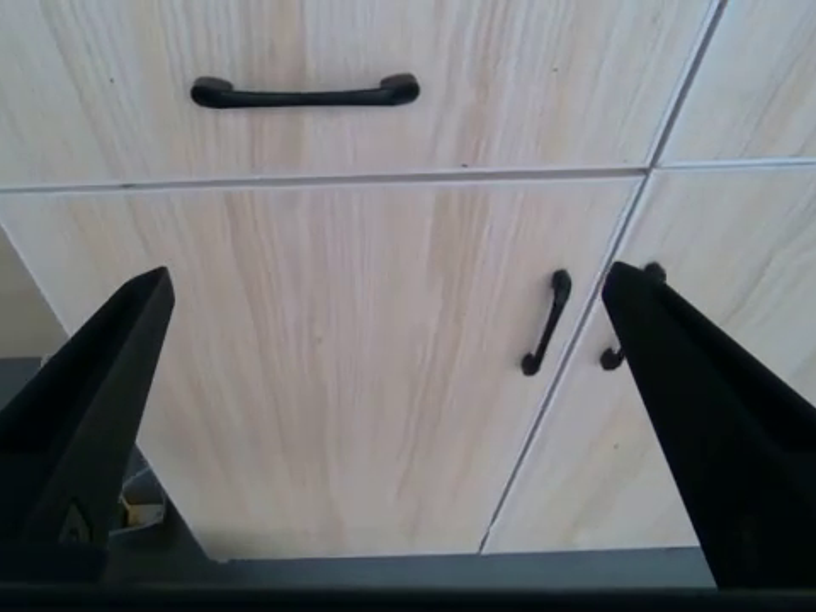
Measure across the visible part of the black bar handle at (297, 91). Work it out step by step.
Physical span ≈ 13.7 cm
Opposite edges: (191, 93), (418, 89)
Apparent span = √((418 − 191)² + (93 − 89)²) = 227 px
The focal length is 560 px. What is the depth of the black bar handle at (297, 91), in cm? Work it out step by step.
Depth = focal length × physical span / apparent span = 560 × 13.7 / 227 = 33.8 cm
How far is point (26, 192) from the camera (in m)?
0.376
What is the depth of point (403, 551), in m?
1.008
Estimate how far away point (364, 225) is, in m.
0.431
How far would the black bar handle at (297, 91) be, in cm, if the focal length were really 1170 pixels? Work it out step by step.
Depth = focal length × physical span / apparent span = 1170 × 13.7 / 227 = 70.6 cm
